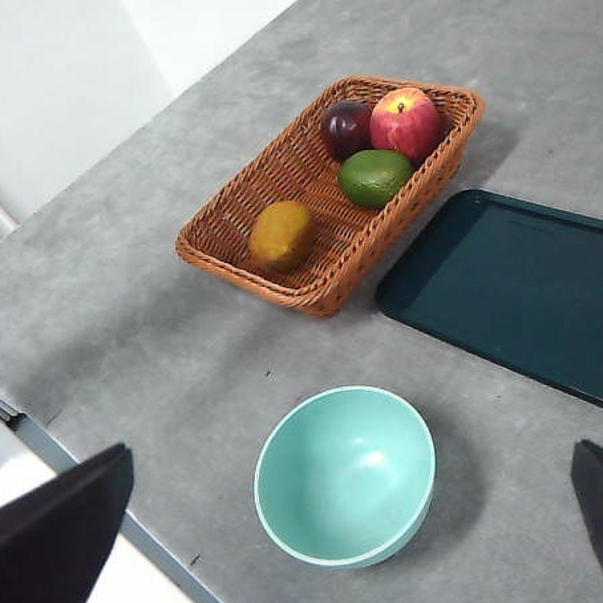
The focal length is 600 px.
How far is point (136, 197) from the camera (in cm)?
75.3
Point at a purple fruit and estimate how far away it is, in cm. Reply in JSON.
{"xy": [344, 129], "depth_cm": 60.0}
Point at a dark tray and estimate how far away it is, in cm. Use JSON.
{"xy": [570, 303], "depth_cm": 46.9}
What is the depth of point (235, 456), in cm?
47.5
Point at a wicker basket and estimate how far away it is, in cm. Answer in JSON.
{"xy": [225, 214], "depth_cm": 59.7}
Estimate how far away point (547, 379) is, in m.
0.429
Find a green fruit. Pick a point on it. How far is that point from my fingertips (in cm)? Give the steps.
Where the fingertips would meet: at (356, 460), depth ≈ 12.3 cm
Green fruit: at (375, 177), depth ≈ 55.2 cm
Ahead = object depth − fingertip depth = 55.2 − 12.3 = 42.9 cm
Right of the fingertips ≈ 2.0 cm
Down from the fingertips ≈ -15.9 cm
Straight-line distance = √(ahead² + right² + down²) = √(42.9² + 2.0² + (-15.9)²) = 45.8 cm
